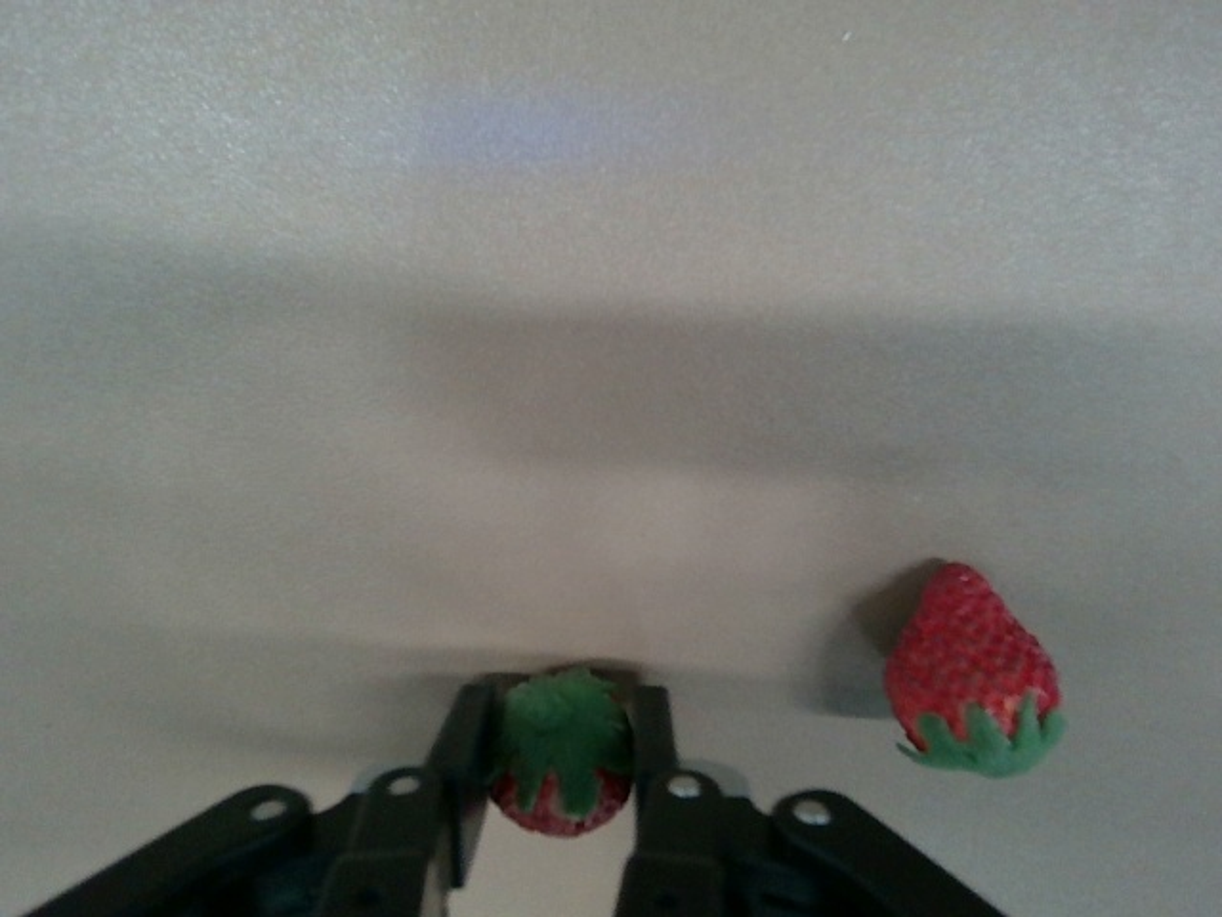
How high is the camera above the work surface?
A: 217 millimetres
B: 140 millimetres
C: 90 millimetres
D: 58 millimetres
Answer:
B
